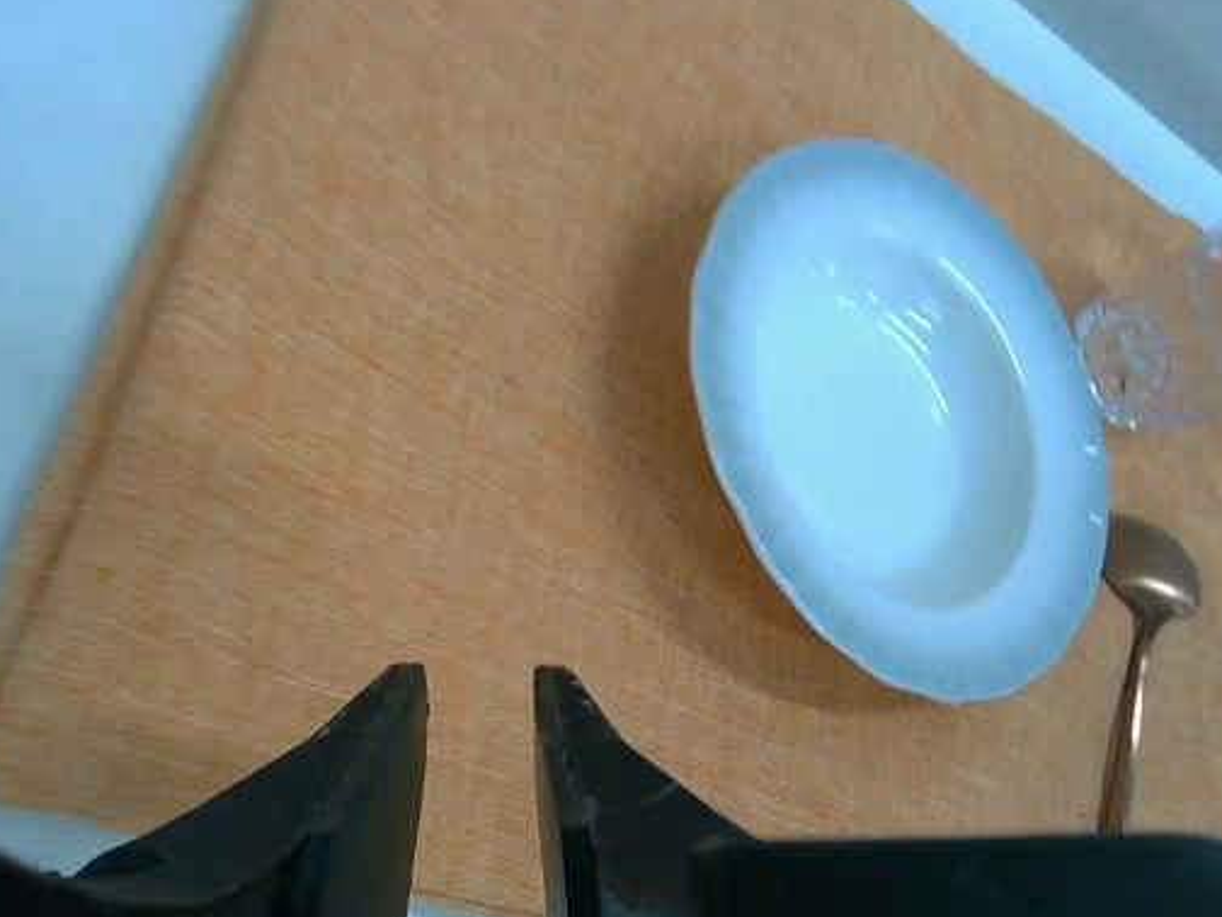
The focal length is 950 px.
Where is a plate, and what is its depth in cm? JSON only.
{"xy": [898, 408], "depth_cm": 33.1}
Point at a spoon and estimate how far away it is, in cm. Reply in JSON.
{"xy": [1150, 568], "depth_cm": 36.5}
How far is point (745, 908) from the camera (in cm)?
3.8
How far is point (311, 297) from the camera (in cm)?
23.9
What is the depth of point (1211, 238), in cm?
36.0
